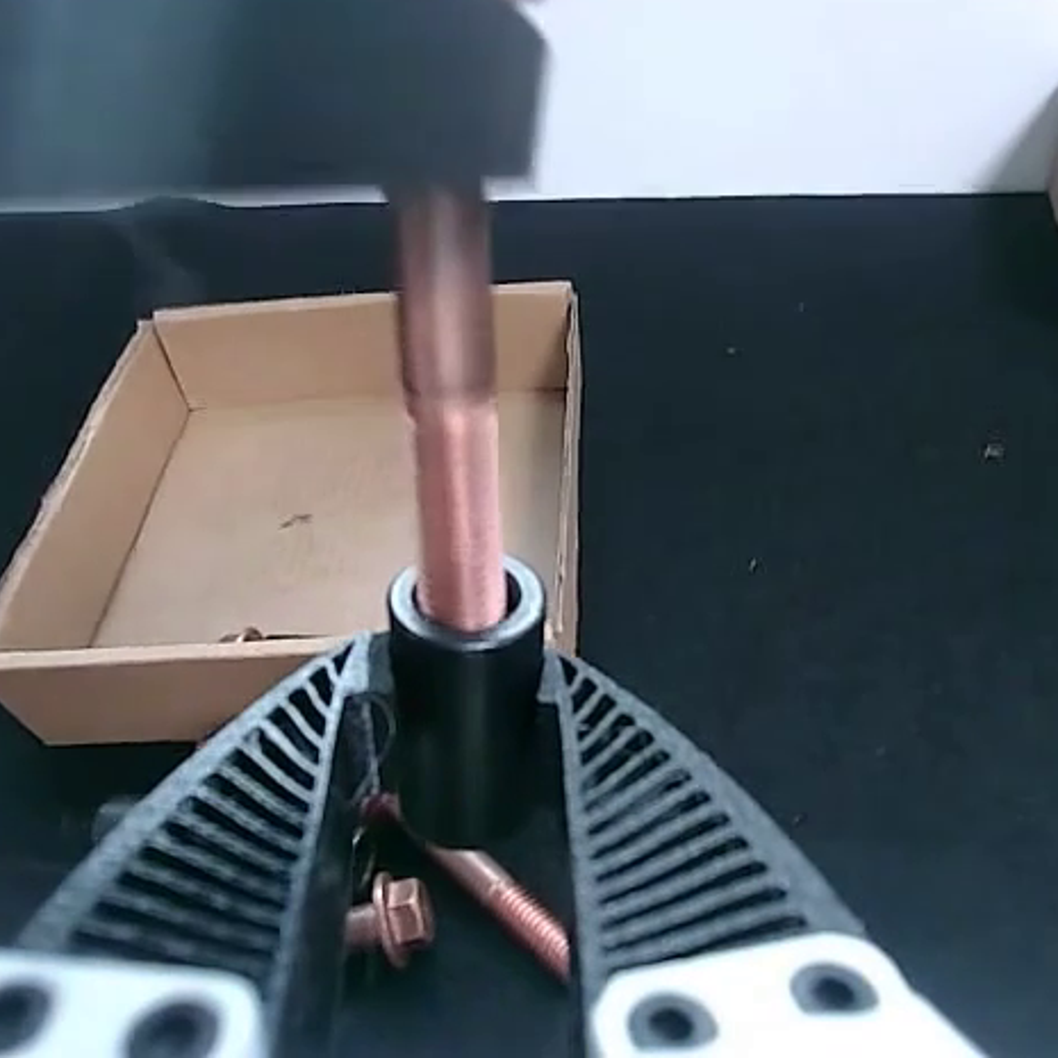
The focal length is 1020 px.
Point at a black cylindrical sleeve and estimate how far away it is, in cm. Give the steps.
Location: (458, 742)
Endpoints: (394, 701), (541, 705)
Apparent size = sqrt((541 - 394)**2 + (705 - 701)**2) = 147 px
Actual size ~ 1.8 cm
Distance from the camera = focal length * actual size / apparent size = 1020 * 1.8 / 147 = 12.5 cm
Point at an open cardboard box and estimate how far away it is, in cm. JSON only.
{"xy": [342, 328], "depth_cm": 39.8}
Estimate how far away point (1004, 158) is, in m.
0.48
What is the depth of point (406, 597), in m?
0.13
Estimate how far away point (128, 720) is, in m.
0.30
